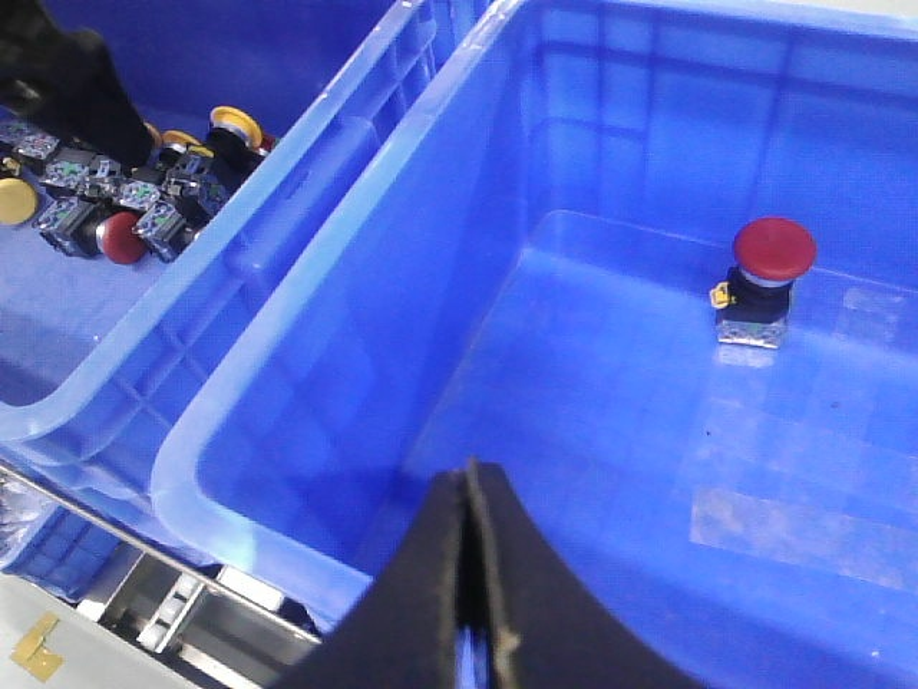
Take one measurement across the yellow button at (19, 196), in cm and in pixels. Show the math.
True span ≈ 3.3 cm
Endpoints: (19, 180), (19, 223)
Span in pixels = 223 - 180 = 43 px
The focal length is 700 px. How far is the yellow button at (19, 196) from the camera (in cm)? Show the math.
Distance from the camera = focal length · true span / span in pixels = 700 · 3.3 / 43 = 53.7 cm
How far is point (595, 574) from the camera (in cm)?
34.5
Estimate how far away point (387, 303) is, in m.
0.32
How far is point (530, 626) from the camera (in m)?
0.07
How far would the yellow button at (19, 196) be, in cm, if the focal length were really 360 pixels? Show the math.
Distance from the camera = focal length · true span / span in pixels = 360 · 3.3 / 43 = 27.6 cm
